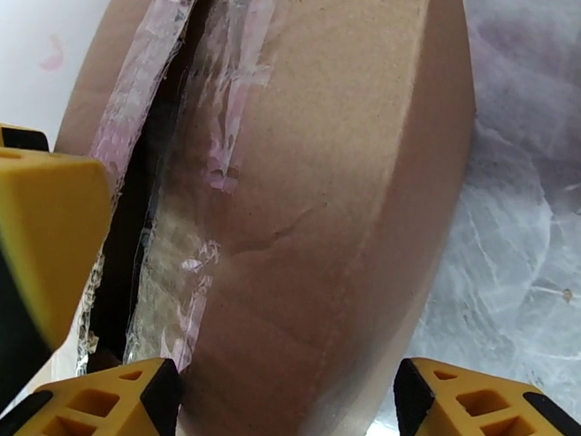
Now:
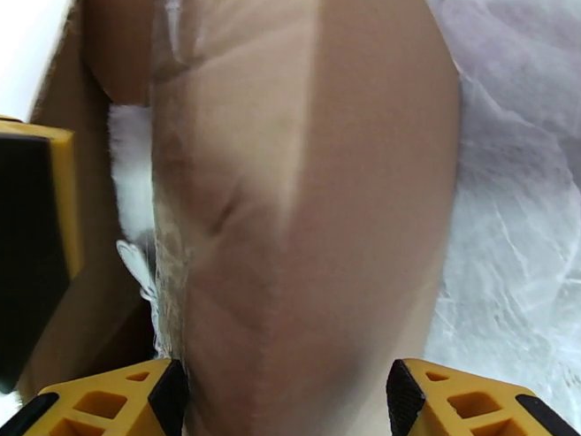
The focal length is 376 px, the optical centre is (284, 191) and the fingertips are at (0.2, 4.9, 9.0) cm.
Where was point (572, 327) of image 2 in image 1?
[536, 331]
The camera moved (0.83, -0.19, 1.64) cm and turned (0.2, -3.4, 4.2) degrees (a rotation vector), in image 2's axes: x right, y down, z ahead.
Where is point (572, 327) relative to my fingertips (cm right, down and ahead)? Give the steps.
Match in image 1: (536, 331)
Lens distortion: small
Without the rotation = (536, 331) rotated by (-0.2, 3.4, -4.2) degrees = (580, 318)
Shift in y = 318 - 327 = -9 px, too small to triangulate
Depth by eye: about 14.2 cm
Right of the camera: about 15.6 cm
Down from the camera: about 7.4 cm
From the fingertips = (right, down, depth) - fingertips = (15.6, 7.4, 14.2) - (0.2, 4.9, 9.0) = (15.4, 2.5, 5.2) cm
Between the fingers? no
